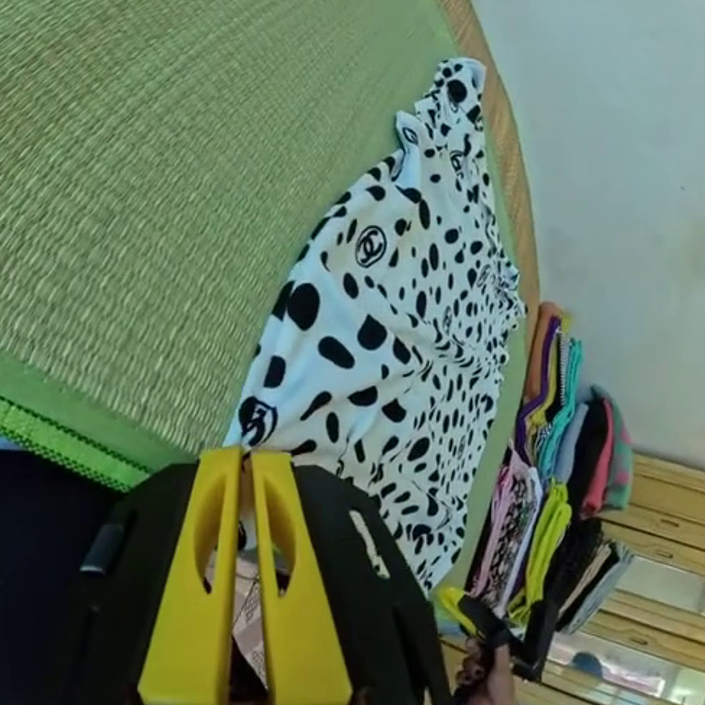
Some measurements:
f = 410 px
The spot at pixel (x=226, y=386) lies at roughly 21.3 cm from the camera.
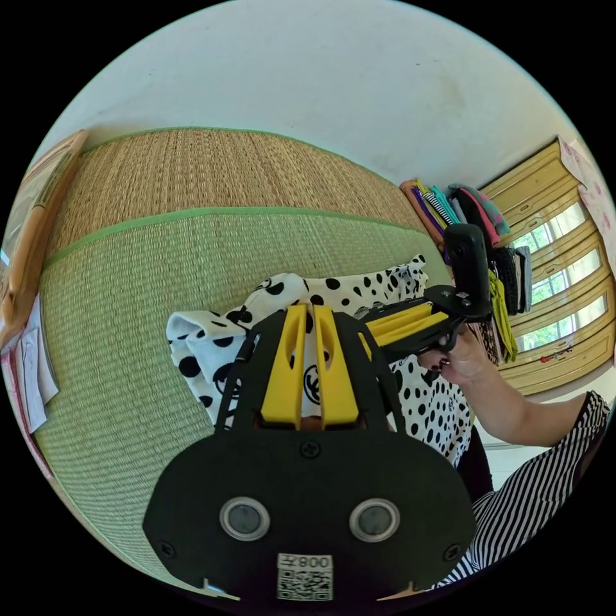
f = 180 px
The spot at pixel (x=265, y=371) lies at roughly 7.8 cm from the camera.
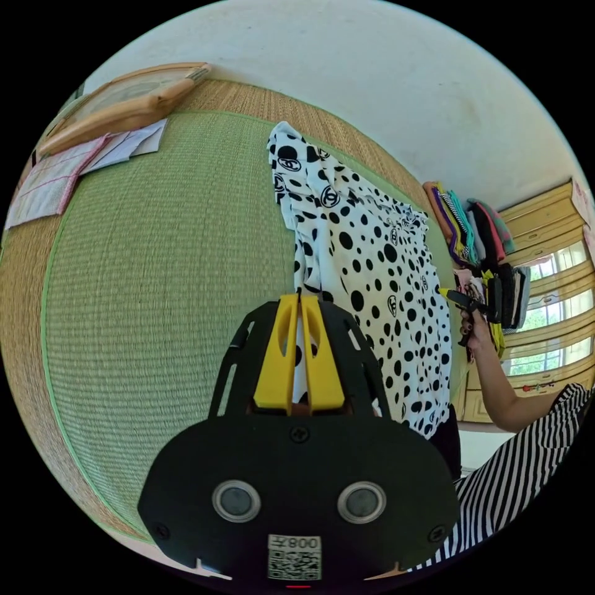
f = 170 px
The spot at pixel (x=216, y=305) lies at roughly 17.5 cm from the camera.
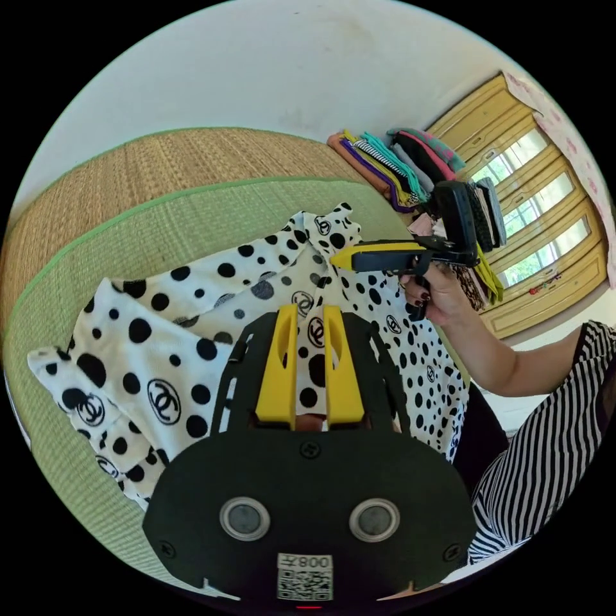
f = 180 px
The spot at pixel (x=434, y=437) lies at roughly 28.1 cm from the camera.
